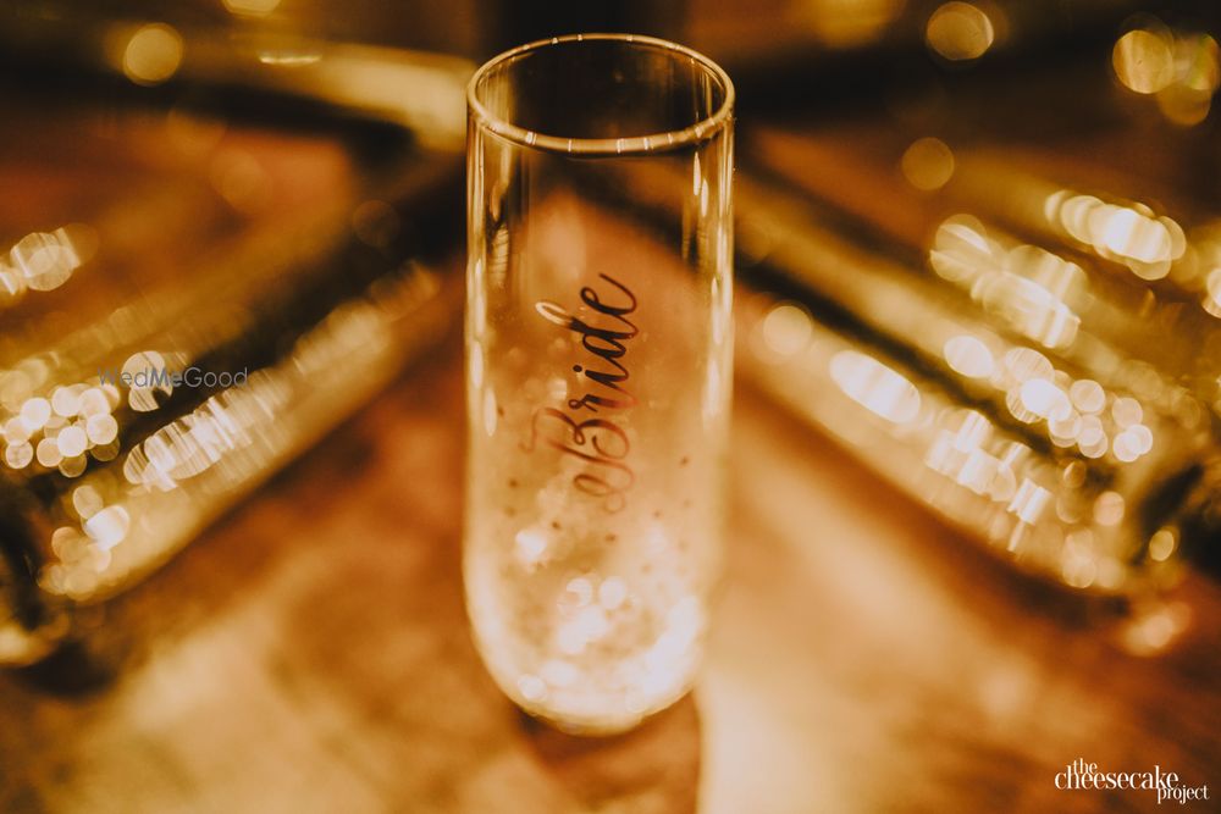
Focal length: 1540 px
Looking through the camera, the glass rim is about 30.1 centimetres away.
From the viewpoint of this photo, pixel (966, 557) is 43.0 centimetres away.
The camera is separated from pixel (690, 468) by 35.1 centimetres.
